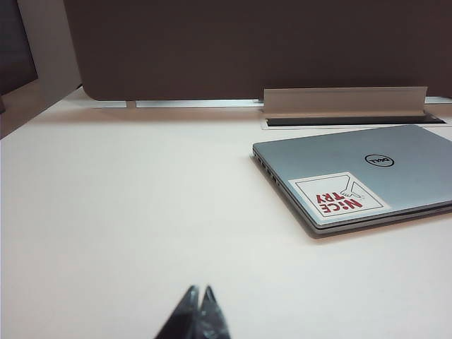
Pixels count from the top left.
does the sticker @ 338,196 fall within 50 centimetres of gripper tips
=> yes
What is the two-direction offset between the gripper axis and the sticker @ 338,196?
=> 14.1 centimetres to the right, 14.5 centimetres down
